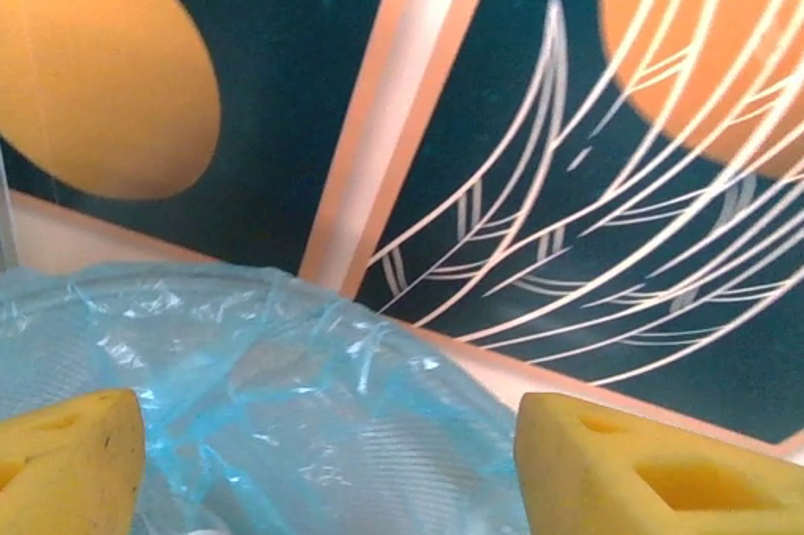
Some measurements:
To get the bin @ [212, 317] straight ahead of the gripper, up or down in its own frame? Down
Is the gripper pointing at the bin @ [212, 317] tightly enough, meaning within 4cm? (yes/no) No
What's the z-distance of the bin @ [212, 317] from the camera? 22.5cm
